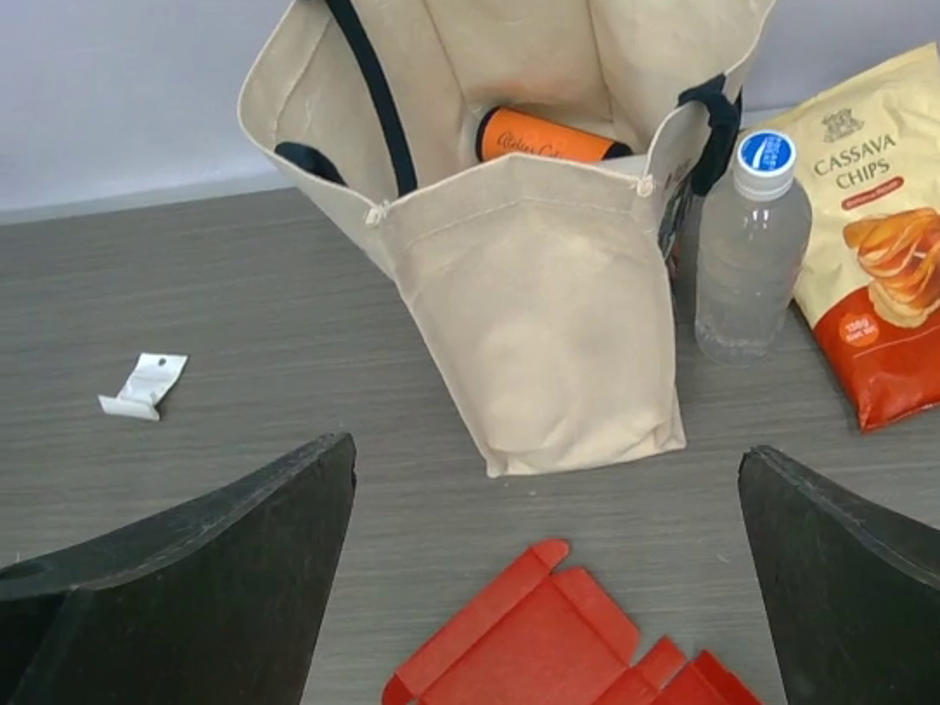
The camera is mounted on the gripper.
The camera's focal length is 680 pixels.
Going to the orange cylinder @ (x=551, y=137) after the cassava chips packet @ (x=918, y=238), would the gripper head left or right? Left.
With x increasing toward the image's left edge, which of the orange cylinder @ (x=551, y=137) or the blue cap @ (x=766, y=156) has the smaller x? The blue cap.
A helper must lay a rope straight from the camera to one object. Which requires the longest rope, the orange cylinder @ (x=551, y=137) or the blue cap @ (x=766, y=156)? The orange cylinder.
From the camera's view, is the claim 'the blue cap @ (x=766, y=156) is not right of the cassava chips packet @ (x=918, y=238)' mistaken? No.
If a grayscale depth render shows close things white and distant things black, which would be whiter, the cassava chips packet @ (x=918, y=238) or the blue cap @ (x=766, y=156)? The blue cap.
